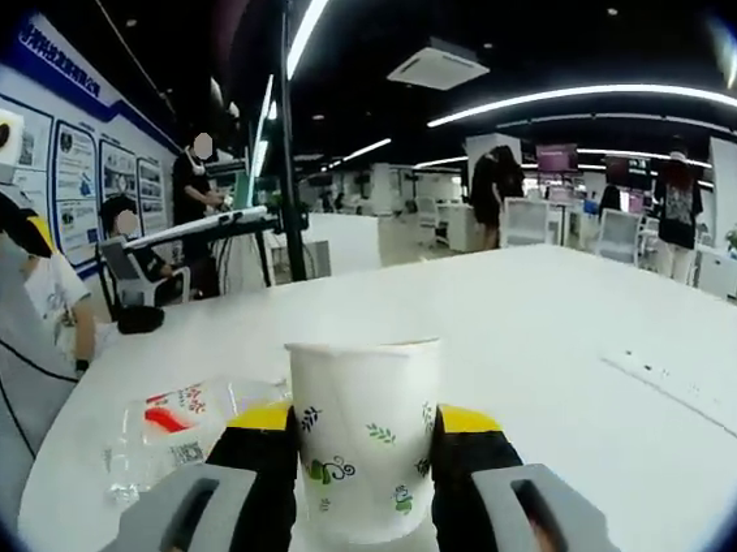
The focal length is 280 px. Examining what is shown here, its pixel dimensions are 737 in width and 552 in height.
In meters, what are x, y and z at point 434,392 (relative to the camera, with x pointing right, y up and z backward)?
(0.023, -0.041, -0.089)

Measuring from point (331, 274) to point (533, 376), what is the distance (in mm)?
1836

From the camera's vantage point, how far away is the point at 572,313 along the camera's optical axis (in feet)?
1.026

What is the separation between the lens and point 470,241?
3.750 meters

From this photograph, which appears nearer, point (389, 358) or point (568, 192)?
point (389, 358)

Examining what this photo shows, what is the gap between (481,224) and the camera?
3.144 meters

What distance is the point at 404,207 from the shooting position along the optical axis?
536.6 cm

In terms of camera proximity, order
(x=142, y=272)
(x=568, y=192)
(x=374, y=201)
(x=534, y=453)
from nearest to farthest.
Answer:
(x=534, y=453) → (x=142, y=272) → (x=568, y=192) → (x=374, y=201)

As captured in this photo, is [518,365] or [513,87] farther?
[513,87]

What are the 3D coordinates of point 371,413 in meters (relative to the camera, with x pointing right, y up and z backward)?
(0.001, -0.041, -0.075)

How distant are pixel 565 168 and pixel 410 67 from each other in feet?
6.853

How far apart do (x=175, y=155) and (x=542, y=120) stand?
7.111 meters

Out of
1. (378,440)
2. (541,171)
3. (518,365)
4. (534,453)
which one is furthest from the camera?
(541,171)

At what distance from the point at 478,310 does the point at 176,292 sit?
1.763 meters

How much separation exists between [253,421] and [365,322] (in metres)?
0.263

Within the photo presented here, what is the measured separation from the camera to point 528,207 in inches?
89.40

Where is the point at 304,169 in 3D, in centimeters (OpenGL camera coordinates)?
(-123.4, 206.8, -497.0)

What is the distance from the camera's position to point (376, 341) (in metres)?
0.292

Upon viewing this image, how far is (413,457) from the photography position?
7.8 centimetres

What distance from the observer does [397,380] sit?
0.078 meters

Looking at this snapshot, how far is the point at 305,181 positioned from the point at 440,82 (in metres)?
3.133

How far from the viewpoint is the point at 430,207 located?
474.0 centimetres

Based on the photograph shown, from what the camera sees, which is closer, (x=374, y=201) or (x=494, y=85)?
(x=494, y=85)
